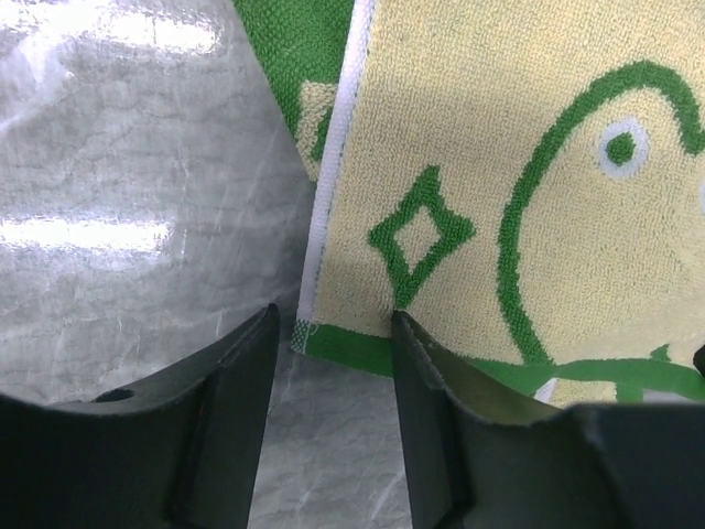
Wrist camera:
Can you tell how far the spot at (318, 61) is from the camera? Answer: Roughly 118 mm.
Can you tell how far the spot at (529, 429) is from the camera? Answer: Roughly 41 mm.
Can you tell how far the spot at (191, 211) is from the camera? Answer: Roughly 135 mm.
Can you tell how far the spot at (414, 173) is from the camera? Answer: Roughly 134 mm.
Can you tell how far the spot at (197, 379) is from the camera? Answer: Roughly 84 mm.
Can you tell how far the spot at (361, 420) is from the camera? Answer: Roughly 178 mm.
